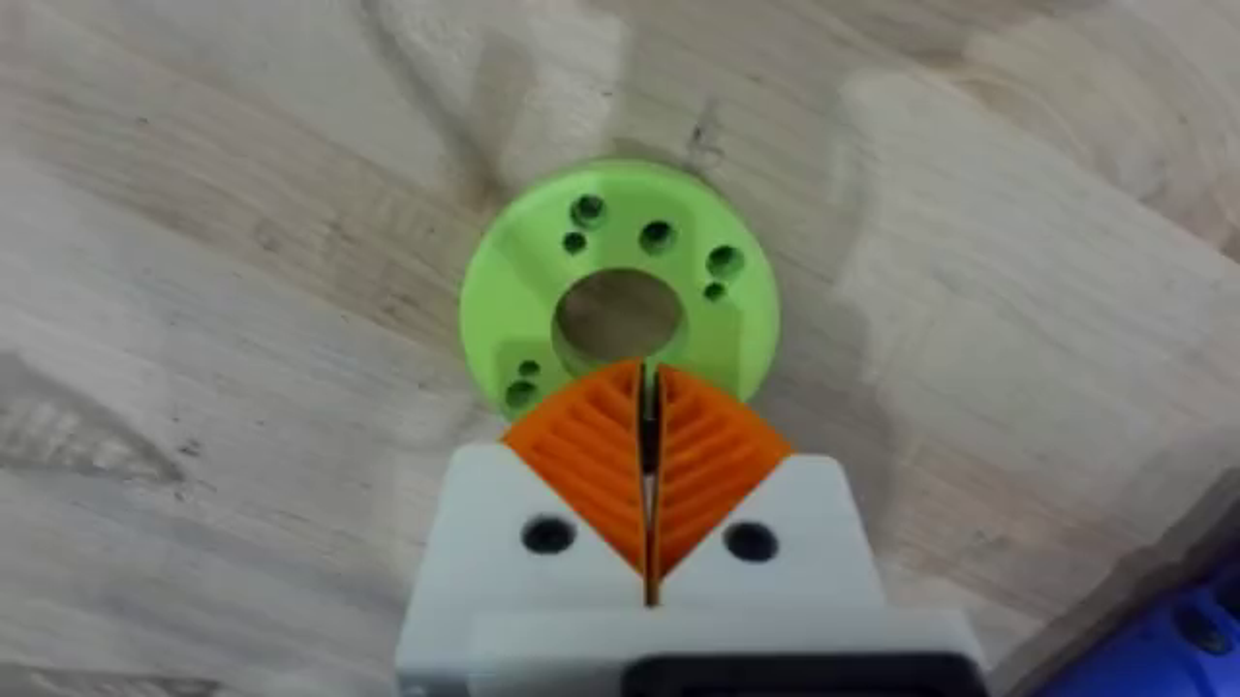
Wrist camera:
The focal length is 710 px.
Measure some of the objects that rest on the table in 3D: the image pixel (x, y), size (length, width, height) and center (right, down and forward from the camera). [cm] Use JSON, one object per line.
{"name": "green round plastic disc", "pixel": [665, 223], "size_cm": [8.7, 7.0, 2.0], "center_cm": [0.0, -1.9, 20.2]}

